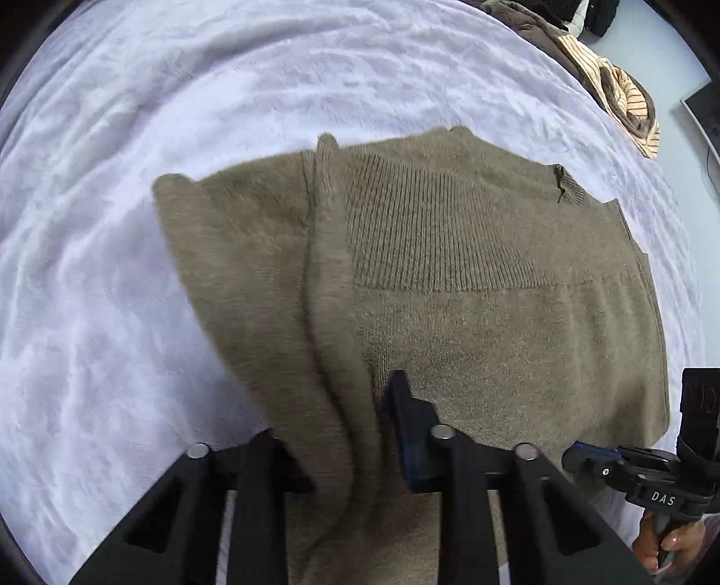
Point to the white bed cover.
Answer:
(134, 179)

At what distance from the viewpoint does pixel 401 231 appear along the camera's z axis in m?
0.133

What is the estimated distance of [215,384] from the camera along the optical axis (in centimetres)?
11.2

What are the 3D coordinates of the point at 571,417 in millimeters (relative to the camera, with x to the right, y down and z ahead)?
(130, 69, 129)

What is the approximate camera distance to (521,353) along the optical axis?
13.1 cm

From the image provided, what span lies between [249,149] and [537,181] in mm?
206

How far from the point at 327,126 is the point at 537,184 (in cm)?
16.0

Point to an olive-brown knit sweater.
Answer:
(473, 287)

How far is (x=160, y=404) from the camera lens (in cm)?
10.2

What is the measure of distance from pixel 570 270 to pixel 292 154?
192 millimetres

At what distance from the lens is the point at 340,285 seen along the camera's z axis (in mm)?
118

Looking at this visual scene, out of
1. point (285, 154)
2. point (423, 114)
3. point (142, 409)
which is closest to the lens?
point (142, 409)

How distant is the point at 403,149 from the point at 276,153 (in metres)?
0.075

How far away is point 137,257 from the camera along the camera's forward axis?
4.32 inches

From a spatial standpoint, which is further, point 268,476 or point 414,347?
point 414,347

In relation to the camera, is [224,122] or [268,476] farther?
[224,122]

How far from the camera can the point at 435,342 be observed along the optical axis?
0.123 metres

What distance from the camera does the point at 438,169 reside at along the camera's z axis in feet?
0.478

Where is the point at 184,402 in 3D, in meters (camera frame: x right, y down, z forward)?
(-0.085, 0.045, 0.106)
